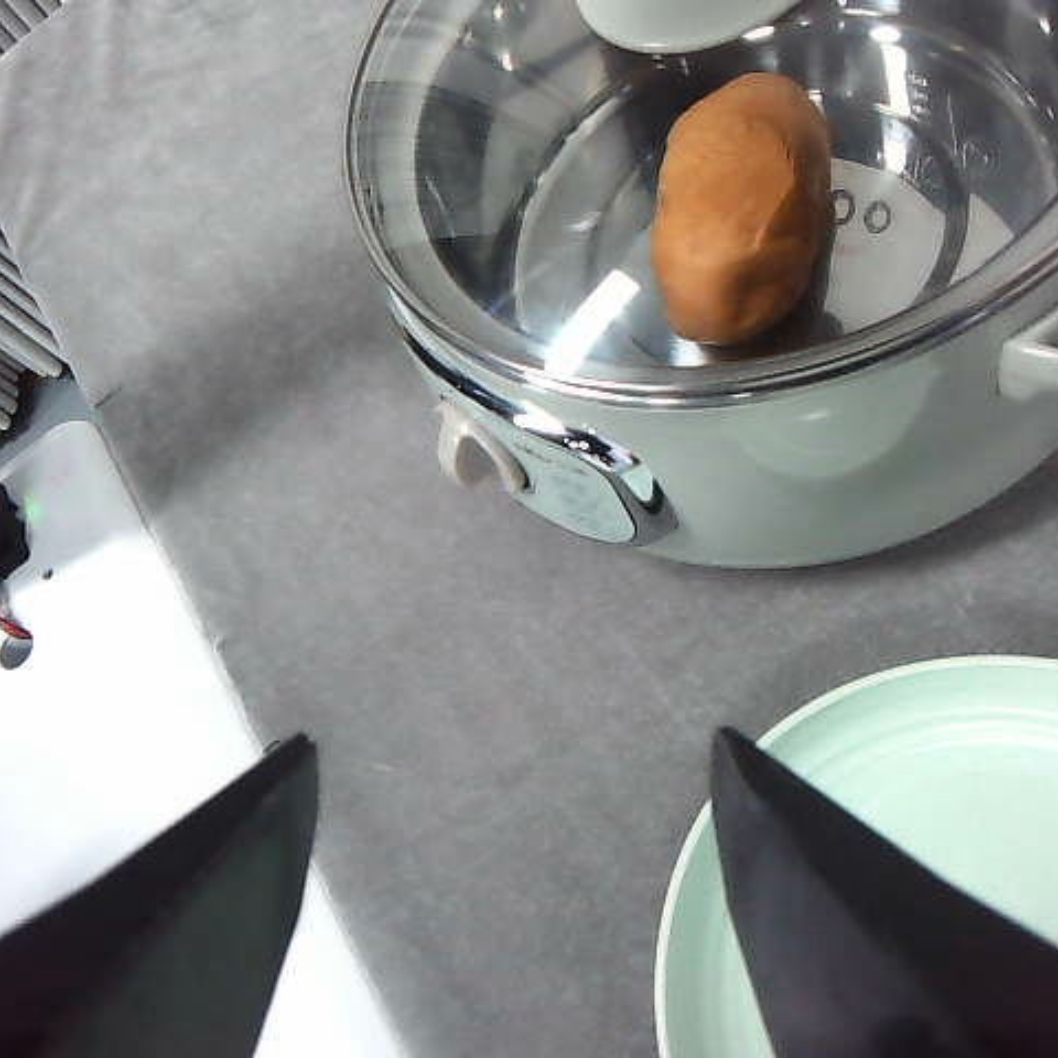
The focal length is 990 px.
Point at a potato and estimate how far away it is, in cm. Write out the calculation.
Pixel: (743, 177)
Endpoints: (741, 78), (741, 338)
Apparent size = 338 - 78 = 260 px
Physical size: about 8.2 cm
Depth = focal length * physical size / apparent size = 990 * 8.2 / 260 = 31.2 cm
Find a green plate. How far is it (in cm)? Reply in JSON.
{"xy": [1037, 776], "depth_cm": 30.3}
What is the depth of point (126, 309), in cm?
53.8
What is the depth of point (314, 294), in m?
0.496
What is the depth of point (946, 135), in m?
0.352
